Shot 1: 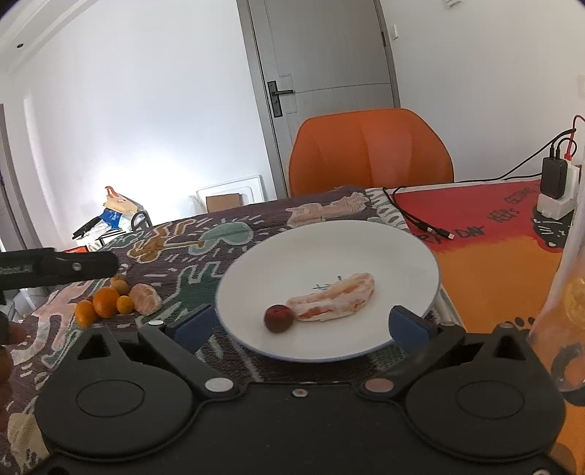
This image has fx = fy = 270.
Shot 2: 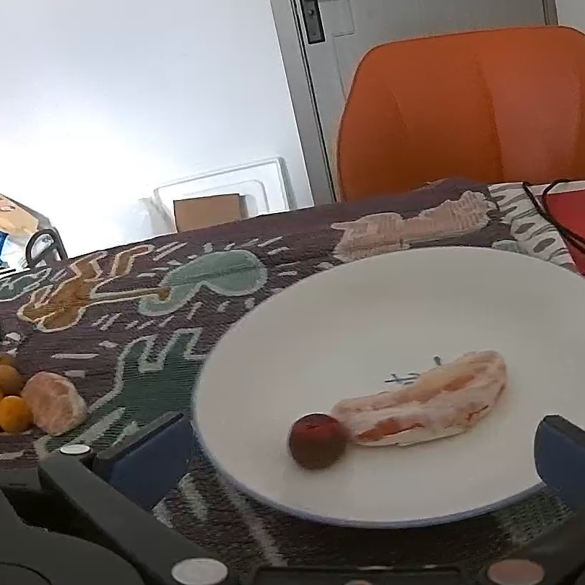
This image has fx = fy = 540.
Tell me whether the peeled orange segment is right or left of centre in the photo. Left
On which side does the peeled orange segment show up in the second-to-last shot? Left
